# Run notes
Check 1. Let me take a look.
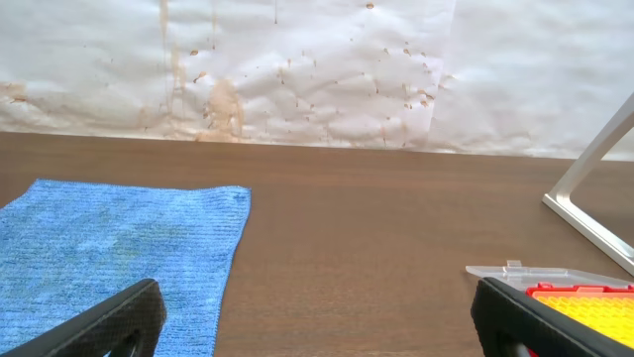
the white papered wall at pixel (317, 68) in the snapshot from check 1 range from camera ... 22 inches.
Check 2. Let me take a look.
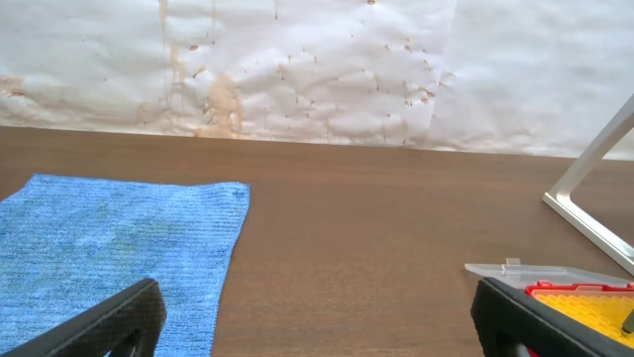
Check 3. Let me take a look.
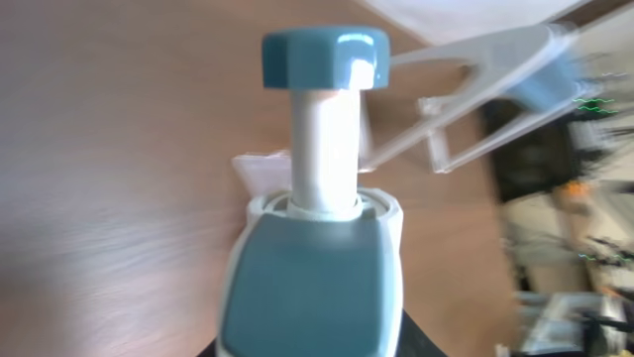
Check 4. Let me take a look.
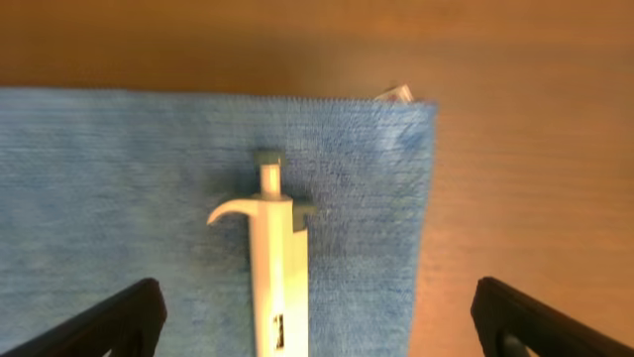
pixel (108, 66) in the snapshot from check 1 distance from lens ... 22 inches.
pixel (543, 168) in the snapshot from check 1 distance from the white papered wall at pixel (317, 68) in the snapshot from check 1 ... 19 inches.
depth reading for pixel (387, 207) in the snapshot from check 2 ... 18 inches.
